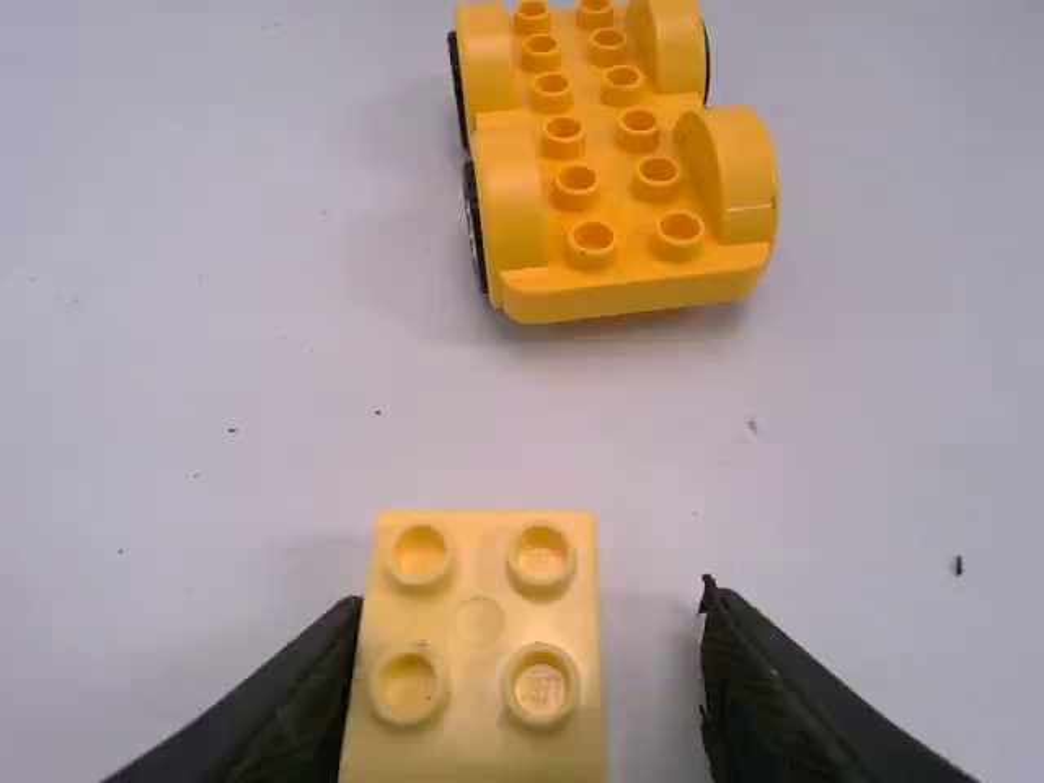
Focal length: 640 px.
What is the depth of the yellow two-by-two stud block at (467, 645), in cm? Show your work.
Real span ≈ 3.1 cm
Endpoints: (358, 645), (599, 645)
Apparent span = 599 - 358 = 241 px
Depth = focal length · real span / apparent span = 640 · 3.1 / 241 = 8.2 cm
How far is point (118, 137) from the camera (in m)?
0.17
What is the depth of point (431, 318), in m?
0.14
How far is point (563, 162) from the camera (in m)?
0.13
